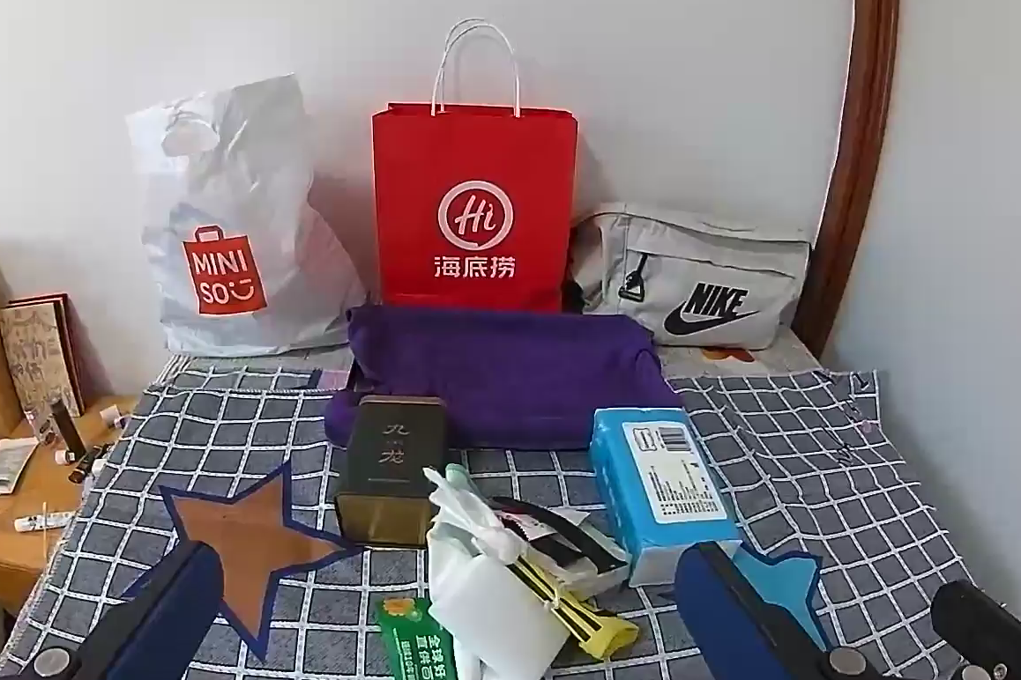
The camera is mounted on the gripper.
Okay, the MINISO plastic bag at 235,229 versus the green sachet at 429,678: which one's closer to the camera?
the green sachet
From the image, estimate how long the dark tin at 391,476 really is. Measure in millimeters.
132 millimeters
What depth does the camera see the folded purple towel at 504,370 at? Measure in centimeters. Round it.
62 centimeters
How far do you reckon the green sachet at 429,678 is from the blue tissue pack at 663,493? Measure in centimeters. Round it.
22 centimeters
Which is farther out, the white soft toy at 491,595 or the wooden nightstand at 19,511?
the wooden nightstand
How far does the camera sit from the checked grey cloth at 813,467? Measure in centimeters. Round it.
49 centimeters
